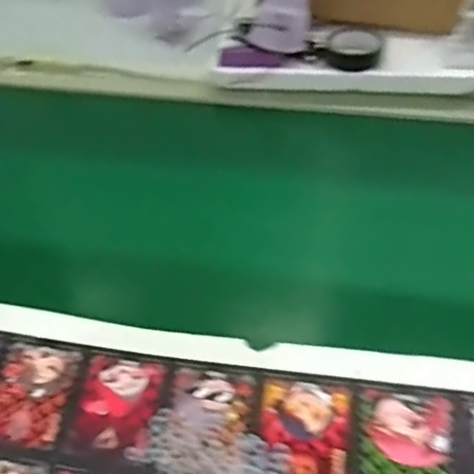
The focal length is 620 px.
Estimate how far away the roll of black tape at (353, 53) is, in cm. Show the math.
Opposite edges: (323, 50), (382, 50)
True size ≈ 6.2 cm
Size in pixels = 382 - 323 = 59 px
Distance from the camera = focal length × true size / size in pixels = 620 × 6.2 / 59 = 65.2 cm
